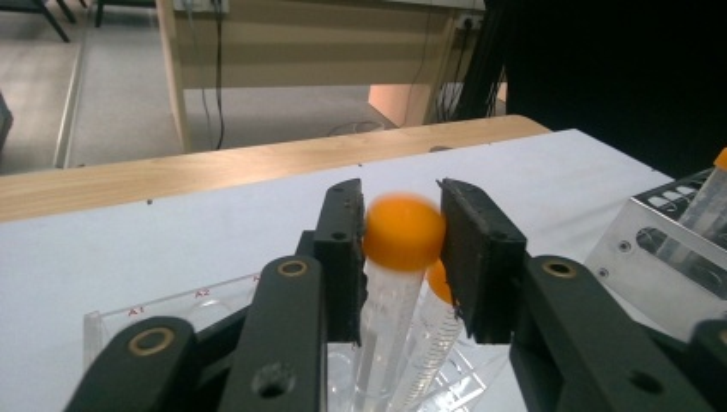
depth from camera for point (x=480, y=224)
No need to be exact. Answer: 82mm.
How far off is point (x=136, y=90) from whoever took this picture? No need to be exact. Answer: 2089mm.
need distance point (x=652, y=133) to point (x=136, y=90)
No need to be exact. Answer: 2379mm.
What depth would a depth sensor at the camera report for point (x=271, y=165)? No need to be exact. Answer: 404mm.
